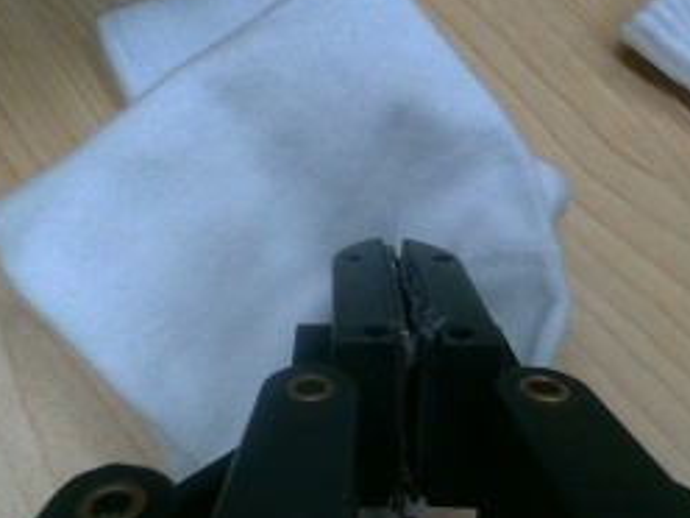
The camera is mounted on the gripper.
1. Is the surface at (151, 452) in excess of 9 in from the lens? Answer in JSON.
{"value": false}
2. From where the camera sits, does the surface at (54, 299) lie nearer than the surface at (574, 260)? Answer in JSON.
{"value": true}
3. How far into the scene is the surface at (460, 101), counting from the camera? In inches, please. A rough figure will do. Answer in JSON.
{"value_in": 4}
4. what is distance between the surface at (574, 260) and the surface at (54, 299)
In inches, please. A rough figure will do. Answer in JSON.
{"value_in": 4}
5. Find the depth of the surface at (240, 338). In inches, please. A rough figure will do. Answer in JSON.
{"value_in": 3}
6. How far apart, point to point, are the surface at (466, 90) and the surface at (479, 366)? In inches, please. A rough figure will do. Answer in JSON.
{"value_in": 2}
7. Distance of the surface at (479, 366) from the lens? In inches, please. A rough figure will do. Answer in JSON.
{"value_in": 3}
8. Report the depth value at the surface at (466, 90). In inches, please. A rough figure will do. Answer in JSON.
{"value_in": 4}
